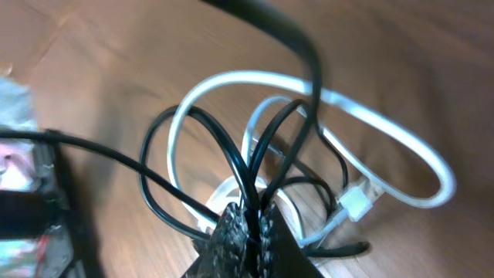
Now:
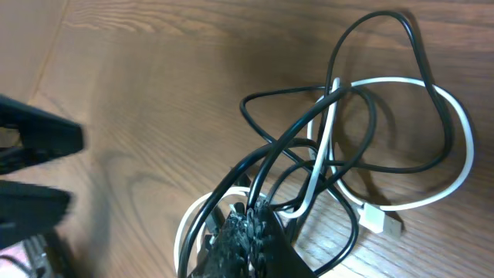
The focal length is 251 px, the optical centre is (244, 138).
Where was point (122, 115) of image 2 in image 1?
[160, 54]
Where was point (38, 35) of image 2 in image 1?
out of view
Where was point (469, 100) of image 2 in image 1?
out of view
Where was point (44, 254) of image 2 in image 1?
[51, 165]
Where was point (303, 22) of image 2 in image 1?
[392, 12]
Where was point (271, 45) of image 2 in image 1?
[347, 27]
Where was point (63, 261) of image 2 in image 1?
[67, 178]
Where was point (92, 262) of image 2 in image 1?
[94, 188]
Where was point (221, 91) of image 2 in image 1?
[276, 60]
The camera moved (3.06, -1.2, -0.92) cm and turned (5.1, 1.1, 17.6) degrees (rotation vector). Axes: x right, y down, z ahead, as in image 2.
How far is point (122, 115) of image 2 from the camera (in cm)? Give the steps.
In image 1: (160, 54)
Lens distortion: small
Without the rotation = (160, 54) rotated by (-5.1, -1.1, -17.6) degrees = (139, 107)
Shift in x = 139 − 122 = 17 px
Pixels from centre = 139 − 244 = -105 px
Depth = (focal length × move right − pixels from centre × move ahead) / shift = (251 × 3.06 − (-105) × (-0.92)) / 17 = (768.06 − 96.6) / 17 = 671.46 / 17 = 39.5 cm
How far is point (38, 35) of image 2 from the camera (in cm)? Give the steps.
In image 1: out of view, so can't triangulate
Depth ≈ 66.8 cm
